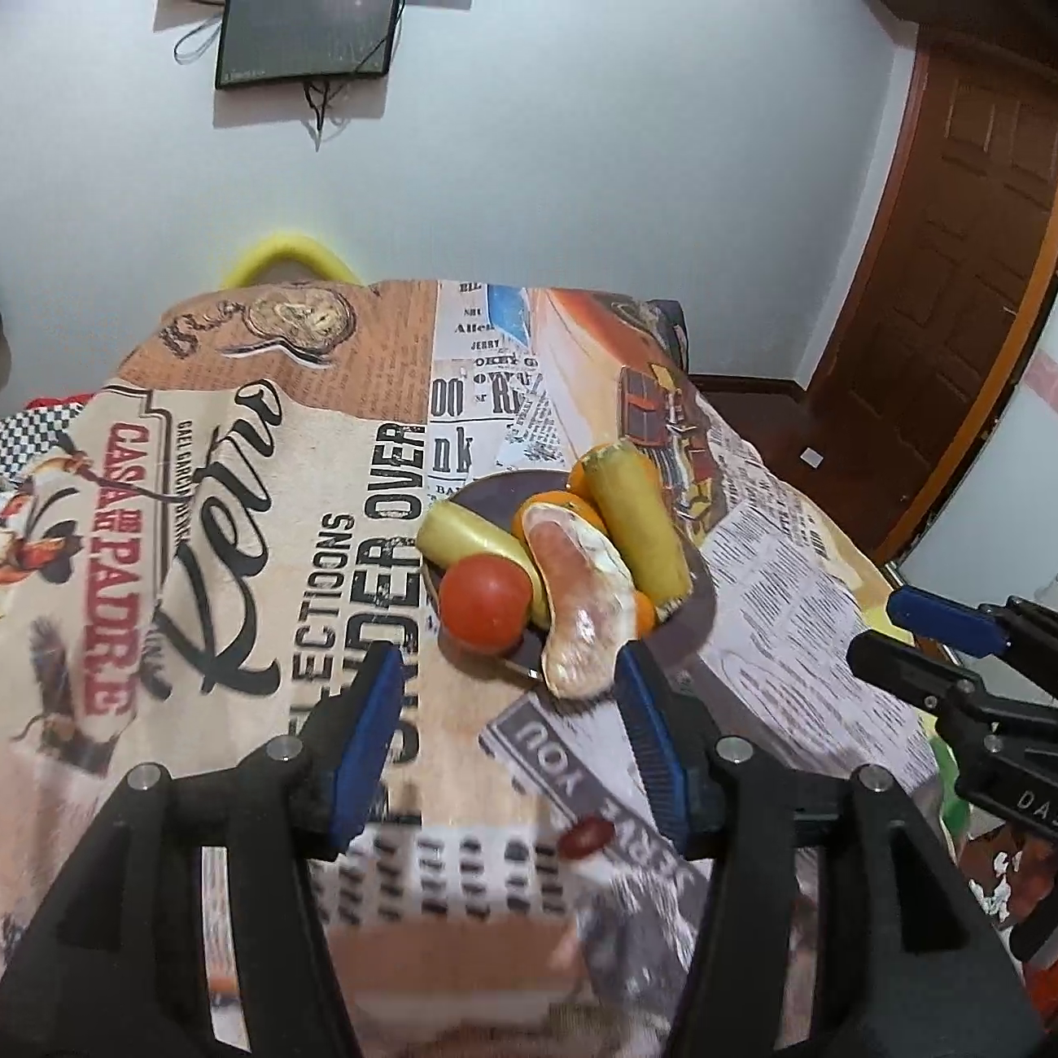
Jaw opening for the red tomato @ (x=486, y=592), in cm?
4.4 cm.
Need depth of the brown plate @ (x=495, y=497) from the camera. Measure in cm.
36.2 cm.
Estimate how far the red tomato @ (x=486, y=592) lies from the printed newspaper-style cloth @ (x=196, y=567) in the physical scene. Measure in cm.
18.3 cm.
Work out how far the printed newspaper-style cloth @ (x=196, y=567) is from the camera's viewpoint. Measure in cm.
26.2 cm.
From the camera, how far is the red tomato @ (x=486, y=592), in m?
0.236 m.
